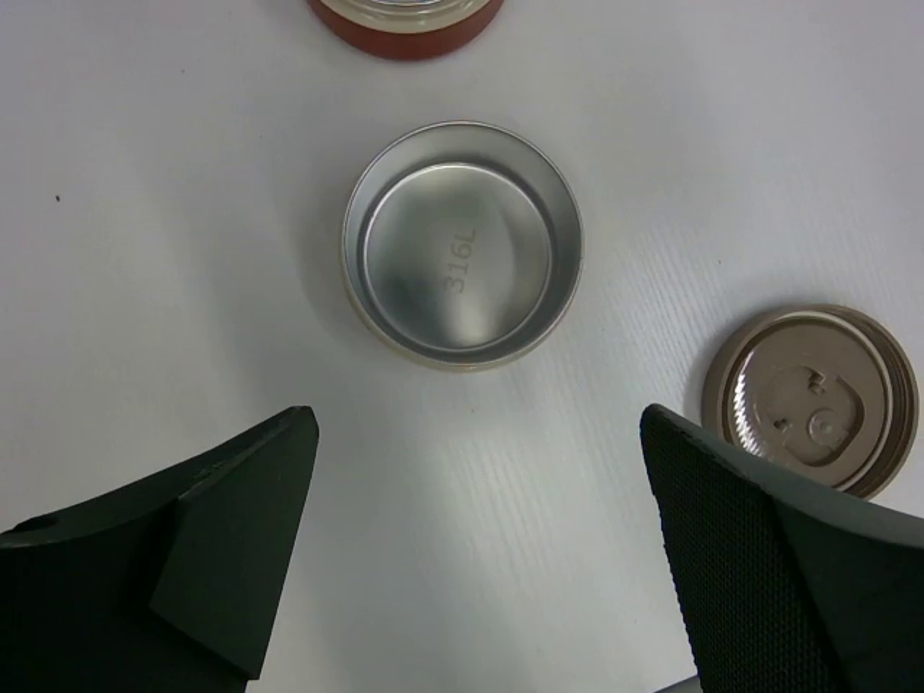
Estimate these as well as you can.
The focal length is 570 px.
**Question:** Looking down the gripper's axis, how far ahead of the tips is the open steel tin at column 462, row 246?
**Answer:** 5.9 inches.

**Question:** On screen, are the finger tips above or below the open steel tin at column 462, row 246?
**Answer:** Below.

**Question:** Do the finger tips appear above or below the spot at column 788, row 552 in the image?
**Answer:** Above.

